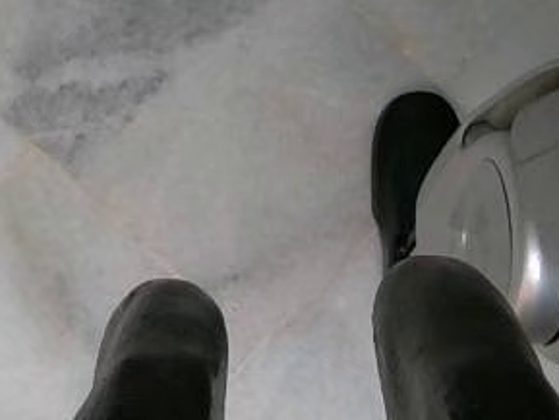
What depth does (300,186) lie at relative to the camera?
63.5 cm

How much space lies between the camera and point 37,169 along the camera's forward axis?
646 millimetres

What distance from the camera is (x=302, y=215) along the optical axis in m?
0.637

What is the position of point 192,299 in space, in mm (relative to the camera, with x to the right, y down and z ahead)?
(-11, 11, 98)

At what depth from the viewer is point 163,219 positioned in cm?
64.4

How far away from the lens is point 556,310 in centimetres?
26.7

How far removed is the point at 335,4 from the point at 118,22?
171 millimetres

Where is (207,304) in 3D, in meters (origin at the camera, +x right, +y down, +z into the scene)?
(-0.009, 0.012, 0.099)

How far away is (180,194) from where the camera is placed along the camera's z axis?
64.1cm

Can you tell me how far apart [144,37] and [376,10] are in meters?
0.182

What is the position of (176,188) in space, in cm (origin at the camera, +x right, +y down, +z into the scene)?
(-8.3, -1.7, 64.1)

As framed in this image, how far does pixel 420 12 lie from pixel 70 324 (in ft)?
1.244

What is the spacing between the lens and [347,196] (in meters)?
0.634

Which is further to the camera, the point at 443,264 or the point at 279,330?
the point at 279,330

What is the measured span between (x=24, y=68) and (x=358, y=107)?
271mm

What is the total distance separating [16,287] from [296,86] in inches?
11.35

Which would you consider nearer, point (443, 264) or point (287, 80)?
point (443, 264)

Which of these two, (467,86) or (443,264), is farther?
(467,86)

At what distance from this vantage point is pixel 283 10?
622 millimetres

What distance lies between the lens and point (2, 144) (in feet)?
2.120

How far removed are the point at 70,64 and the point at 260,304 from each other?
0.809ft
